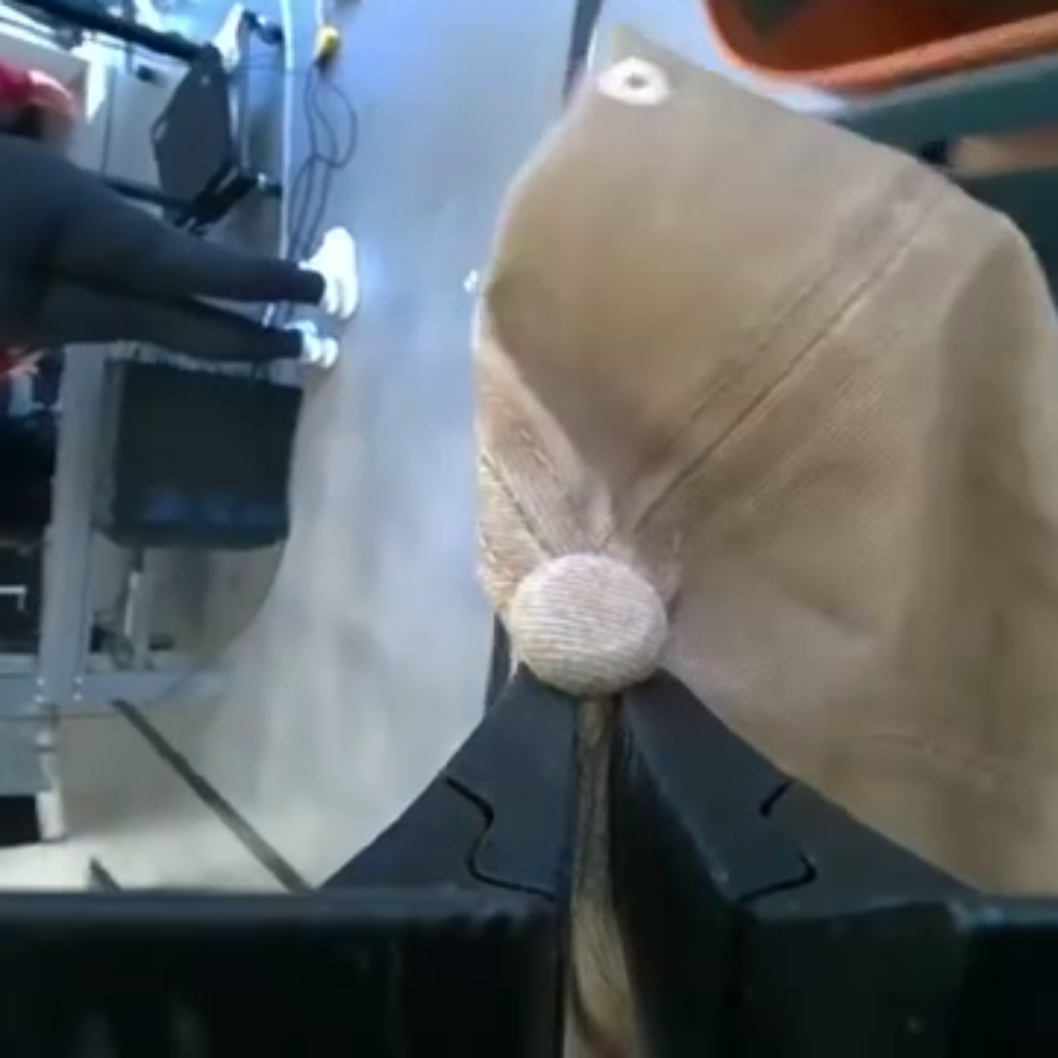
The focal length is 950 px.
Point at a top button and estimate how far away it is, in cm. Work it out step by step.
Location: (589, 624)
Edge pixels: (506, 624), (665, 624)
Size in pixels = 665 - 506 = 159 px
Actual size: about 1.6 cm
Depth = focal length * actual size / size in pixels = 950 * 1.6 / 159 = 9.6 cm
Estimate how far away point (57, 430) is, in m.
2.803
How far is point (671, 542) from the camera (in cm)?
11.0
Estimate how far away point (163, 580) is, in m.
3.370
